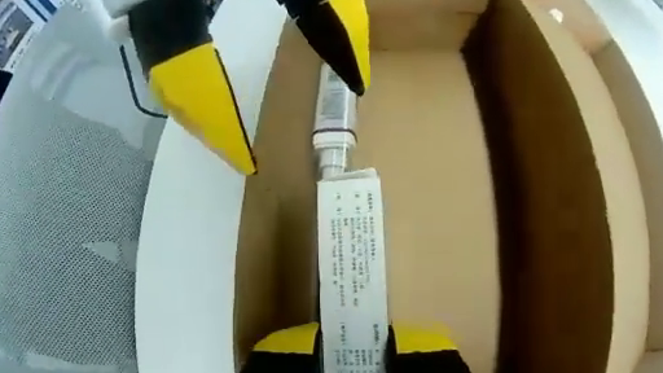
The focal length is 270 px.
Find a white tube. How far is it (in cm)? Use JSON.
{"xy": [336, 110], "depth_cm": 17.8}
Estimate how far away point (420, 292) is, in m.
0.164
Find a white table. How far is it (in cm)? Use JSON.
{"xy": [189, 262], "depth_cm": 20.2}
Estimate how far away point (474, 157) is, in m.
0.183
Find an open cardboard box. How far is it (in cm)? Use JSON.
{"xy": [521, 171], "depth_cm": 15.7}
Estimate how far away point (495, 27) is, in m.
0.157
